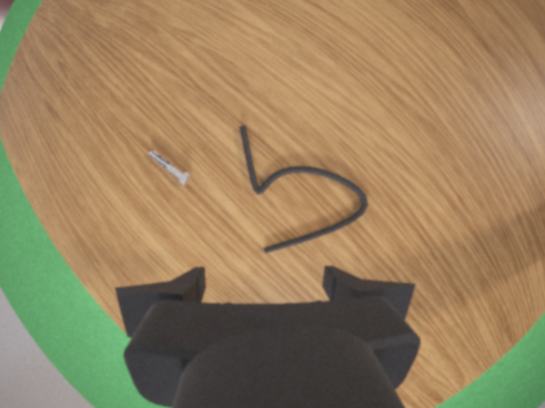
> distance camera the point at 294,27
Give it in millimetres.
The camera is 207 mm from the point at 294,27.
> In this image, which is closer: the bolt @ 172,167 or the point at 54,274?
I'd say the bolt @ 172,167.
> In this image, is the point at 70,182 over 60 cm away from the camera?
nope
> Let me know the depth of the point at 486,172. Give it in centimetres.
20.0 cm or so.
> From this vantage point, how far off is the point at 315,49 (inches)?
Approximately 8.2 in.
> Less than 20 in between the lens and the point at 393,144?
yep
